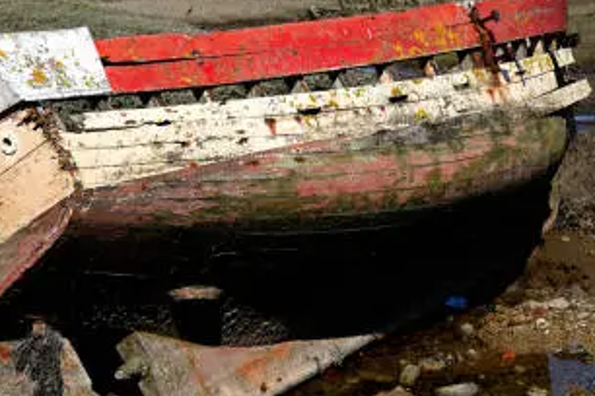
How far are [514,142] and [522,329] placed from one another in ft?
4.54

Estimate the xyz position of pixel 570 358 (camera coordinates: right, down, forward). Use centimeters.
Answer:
(187, 110, 769)

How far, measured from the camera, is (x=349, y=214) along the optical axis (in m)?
6.87

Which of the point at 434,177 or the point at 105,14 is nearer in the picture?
the point at 434,177

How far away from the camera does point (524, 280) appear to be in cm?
923

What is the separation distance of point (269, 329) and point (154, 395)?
98 cm

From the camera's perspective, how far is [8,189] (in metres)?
6.09

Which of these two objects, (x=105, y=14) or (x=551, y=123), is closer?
(x=551, y=123)

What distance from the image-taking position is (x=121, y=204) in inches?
243

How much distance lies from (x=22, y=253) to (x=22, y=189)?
35 centimetres

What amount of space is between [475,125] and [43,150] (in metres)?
3.04

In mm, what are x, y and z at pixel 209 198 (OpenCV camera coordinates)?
(-500, 6, 6373)

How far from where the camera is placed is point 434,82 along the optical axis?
25.2 feet

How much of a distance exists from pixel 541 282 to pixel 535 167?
1421 mm

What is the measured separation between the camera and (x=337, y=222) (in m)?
6.88

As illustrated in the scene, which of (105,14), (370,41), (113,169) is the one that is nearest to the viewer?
(113,169)

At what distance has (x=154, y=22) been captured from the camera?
66.2ft

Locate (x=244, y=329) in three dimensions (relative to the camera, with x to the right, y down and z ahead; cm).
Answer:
(-34, 83, 711)

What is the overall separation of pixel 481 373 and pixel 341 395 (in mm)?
993

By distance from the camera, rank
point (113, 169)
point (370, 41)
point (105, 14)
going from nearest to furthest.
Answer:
point (113, 169)
point (370, 41)
point (105, 14)

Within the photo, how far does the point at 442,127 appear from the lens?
24.4 feet

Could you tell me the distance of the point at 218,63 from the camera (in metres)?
6.61
